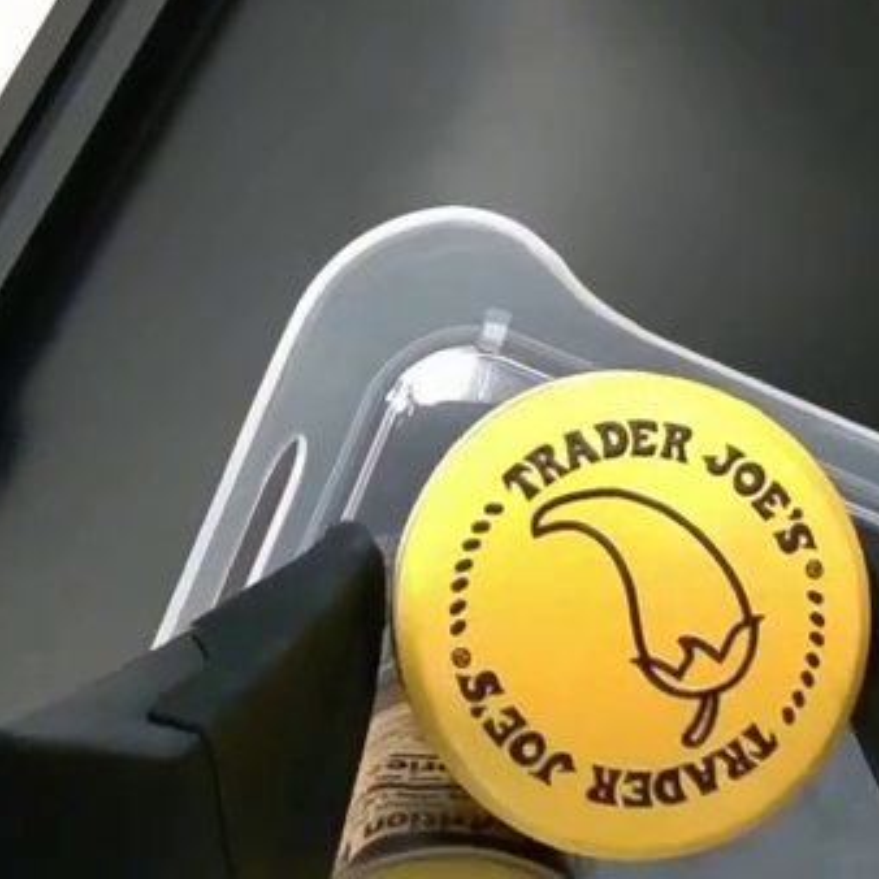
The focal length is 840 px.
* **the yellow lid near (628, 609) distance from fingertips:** 0.025 m
